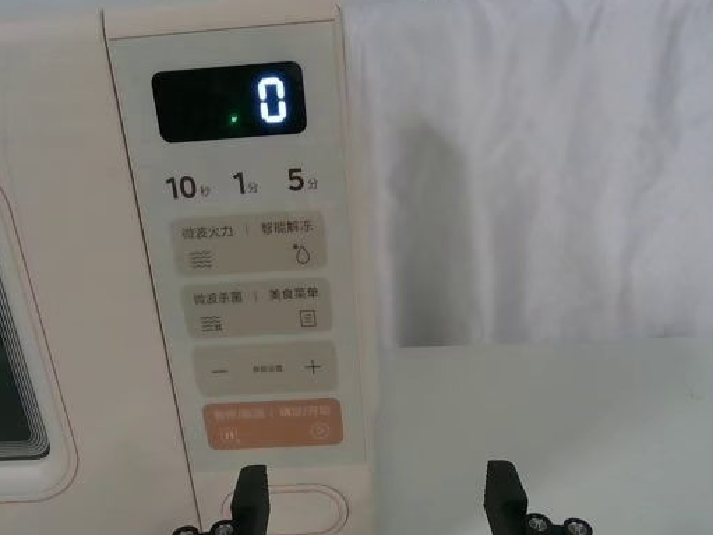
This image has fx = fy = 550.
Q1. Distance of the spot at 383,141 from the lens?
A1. 531 mm

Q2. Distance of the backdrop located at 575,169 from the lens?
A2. 526 mm

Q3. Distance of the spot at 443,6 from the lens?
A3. 499 mm

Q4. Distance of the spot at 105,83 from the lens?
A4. 195 mm

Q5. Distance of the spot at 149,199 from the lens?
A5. 206 mm

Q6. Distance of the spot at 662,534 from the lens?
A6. 274 mm

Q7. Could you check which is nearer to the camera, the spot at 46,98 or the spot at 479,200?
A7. the spot at 46,98

